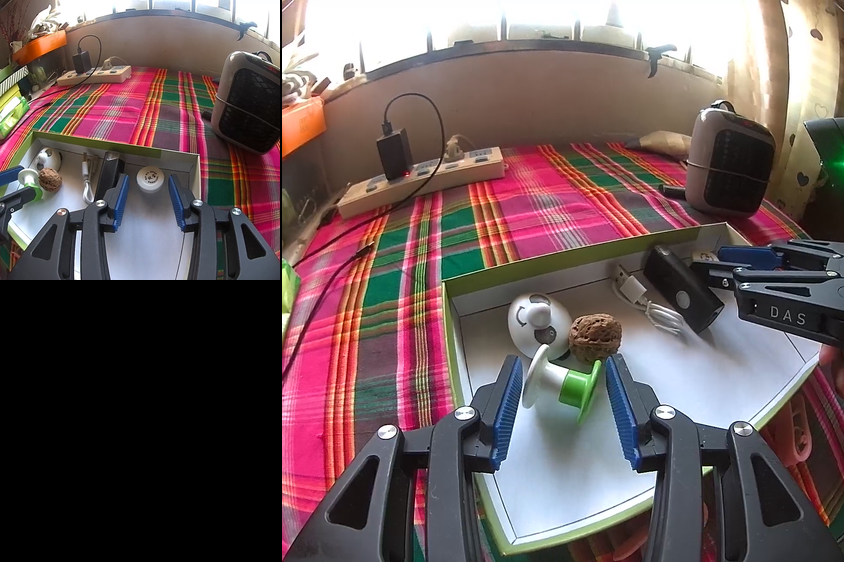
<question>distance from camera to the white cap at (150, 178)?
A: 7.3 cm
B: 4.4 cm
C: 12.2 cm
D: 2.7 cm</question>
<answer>C</answer>
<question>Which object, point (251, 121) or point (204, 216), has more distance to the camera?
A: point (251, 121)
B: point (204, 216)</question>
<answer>A</answer>
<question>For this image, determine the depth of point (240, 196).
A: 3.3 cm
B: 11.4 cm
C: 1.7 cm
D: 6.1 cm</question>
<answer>B</answer>
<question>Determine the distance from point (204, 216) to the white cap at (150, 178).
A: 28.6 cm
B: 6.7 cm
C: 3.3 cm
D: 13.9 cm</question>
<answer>B</answer>
